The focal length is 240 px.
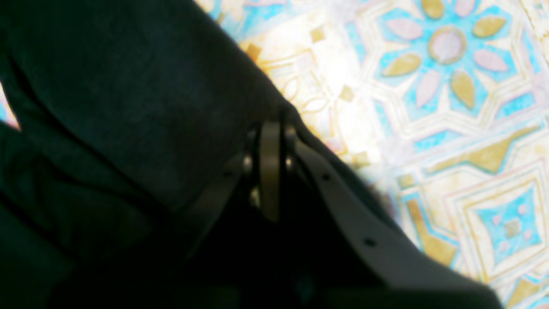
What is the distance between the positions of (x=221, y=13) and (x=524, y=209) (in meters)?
0.189

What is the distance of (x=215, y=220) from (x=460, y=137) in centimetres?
12.6

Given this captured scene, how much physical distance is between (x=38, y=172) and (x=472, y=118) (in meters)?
0.232

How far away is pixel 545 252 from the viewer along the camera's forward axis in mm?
117

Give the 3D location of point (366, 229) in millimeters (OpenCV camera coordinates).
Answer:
(25, 20, 64)

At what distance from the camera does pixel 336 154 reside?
125 millimetres

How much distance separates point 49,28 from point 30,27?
0.012 metres

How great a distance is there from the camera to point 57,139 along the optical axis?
4.97 inches

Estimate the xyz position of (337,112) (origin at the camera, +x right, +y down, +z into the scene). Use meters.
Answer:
(0.034, -0.022, 0.125)

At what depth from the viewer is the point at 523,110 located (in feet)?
0.379

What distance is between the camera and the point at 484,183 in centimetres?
11.8

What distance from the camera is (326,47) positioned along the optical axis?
12.4 centimetres

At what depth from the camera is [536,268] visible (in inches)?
4.62

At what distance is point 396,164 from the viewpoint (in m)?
0.122

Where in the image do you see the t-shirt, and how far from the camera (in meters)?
[129,107], 0.135 meters
